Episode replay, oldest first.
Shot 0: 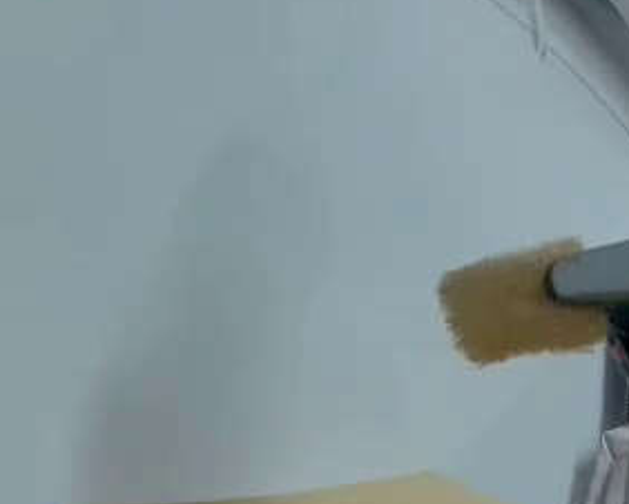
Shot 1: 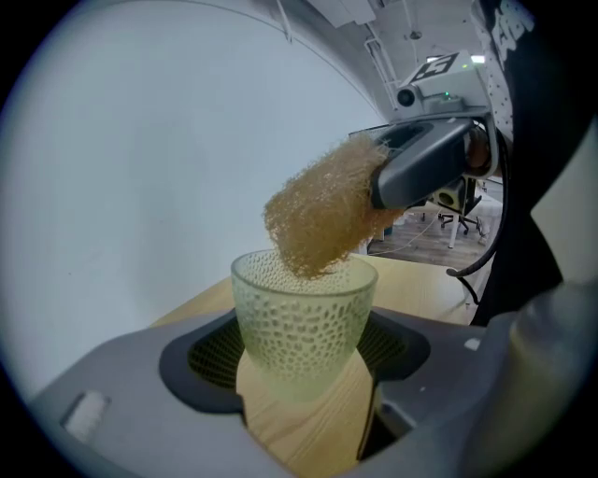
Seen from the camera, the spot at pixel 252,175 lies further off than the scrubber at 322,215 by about 399 mm.
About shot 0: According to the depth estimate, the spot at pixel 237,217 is 501 mm from the camera.
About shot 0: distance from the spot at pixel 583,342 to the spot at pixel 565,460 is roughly 835 mm
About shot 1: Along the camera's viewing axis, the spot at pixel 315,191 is 72 mm out.
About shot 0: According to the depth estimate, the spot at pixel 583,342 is 134 mm from the camera.
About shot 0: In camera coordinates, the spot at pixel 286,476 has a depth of 417 mm.
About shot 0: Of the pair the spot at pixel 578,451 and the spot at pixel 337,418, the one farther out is the spot at pixel 578,451.
